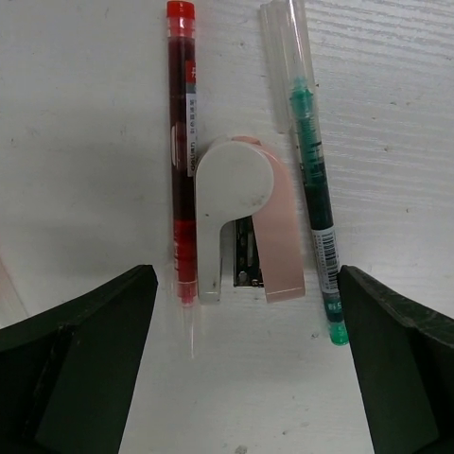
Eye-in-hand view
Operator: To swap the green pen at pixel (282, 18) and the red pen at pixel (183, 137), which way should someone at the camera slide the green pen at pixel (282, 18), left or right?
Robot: left
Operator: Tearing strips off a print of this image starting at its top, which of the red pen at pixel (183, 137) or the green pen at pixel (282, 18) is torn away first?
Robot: the green pen
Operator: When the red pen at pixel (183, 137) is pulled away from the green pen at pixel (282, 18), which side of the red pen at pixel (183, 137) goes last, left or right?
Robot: right
